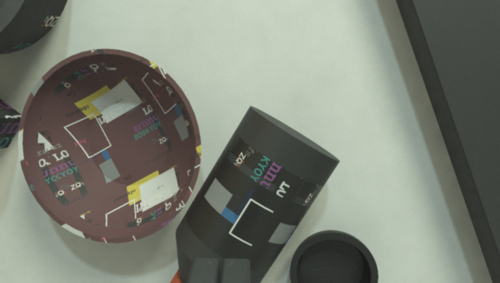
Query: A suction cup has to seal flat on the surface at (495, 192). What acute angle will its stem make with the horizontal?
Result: 90°.
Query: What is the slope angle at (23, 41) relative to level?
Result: 79°.
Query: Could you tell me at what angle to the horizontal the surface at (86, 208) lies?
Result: 45°.
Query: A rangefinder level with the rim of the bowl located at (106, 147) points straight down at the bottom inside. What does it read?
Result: 0.026 metres.
